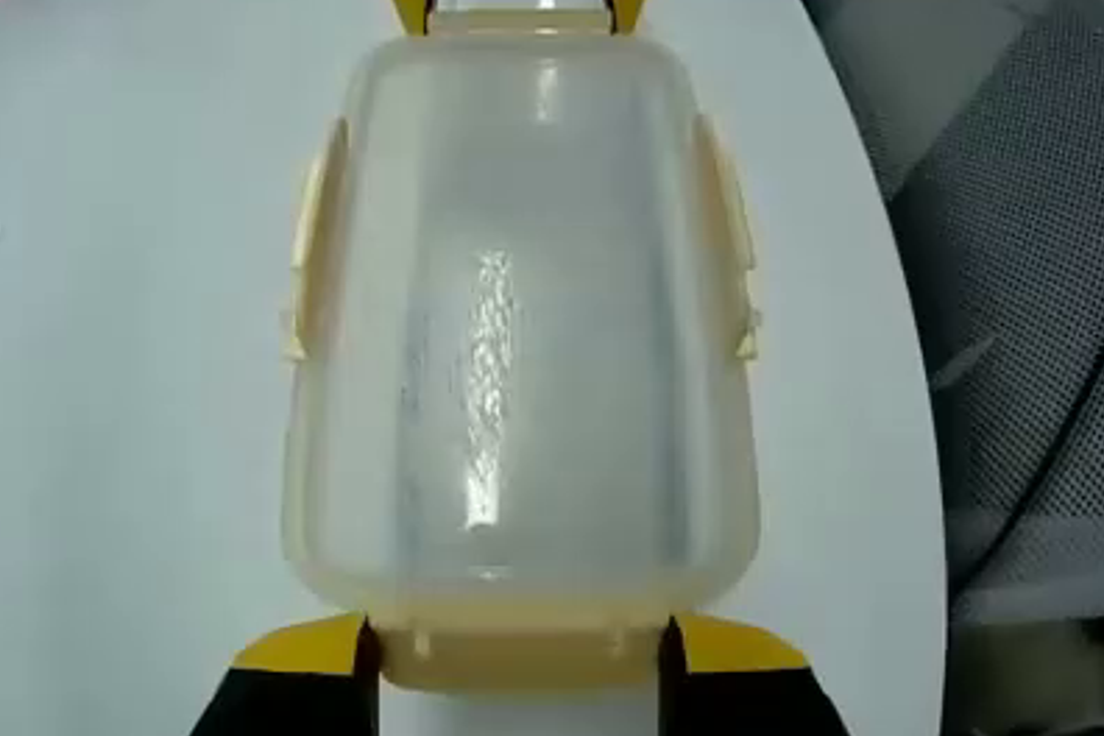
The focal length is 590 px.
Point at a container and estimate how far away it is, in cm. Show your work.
Position in the image: (522, 455)
Opposite edges: (291, 341), (751, 341)
Size in the image = 751 - 291 = 460 px
Real size ~ 11.0 cm
Depth = focal length * real size / size in the image = 590 * 11.0 / 460 = 14.1 cm
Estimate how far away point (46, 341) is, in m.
0.26
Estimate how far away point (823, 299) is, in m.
0.25
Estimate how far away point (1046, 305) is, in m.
0.20
